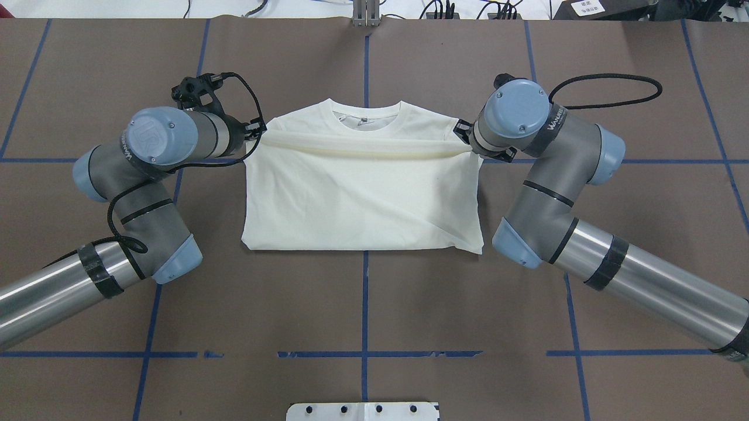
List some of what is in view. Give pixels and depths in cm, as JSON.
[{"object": "aluminium frame post", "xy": [366, 13], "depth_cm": 99.2}]
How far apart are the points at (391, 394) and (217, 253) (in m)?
0.431
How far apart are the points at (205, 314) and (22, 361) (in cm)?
32.4
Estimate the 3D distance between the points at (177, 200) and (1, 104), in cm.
49.5
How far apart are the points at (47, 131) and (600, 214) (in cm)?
121.6
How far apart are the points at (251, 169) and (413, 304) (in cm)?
44.0
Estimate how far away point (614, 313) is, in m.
0.792
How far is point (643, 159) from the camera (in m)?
0.906
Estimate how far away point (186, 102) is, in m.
0.660
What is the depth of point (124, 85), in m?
0.965
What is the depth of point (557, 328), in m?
0.779
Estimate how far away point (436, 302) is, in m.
0.793
